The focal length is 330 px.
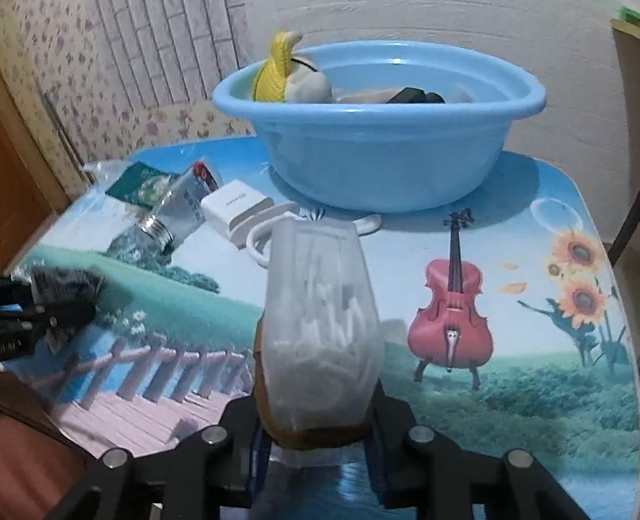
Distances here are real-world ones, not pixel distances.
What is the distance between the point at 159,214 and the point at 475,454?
24.0cm

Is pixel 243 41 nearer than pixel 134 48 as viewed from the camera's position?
Yes

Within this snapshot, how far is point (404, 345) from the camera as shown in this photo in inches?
6.29

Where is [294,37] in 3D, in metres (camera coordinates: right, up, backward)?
(-0.019, 0.167, -0.208)

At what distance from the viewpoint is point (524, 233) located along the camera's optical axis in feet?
0.674

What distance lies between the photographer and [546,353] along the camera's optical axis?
14.1 centimetres

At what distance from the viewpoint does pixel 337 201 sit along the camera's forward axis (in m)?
0.234

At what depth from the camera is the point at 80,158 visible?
1112mm

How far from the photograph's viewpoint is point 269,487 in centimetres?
11.7

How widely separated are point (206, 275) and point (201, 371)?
73 millimetres

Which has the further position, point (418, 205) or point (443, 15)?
point (443, 15)

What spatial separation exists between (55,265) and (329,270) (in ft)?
1.073

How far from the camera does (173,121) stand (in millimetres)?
1020

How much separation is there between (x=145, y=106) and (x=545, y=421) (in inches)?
51.93

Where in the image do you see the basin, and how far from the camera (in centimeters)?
(379, 147), 17.3 centimeters

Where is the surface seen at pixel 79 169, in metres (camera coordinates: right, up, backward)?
(-1.032, 0.412, -1.124)

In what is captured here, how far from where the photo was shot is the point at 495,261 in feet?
0.629

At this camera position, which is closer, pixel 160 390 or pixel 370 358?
pixel 370 358
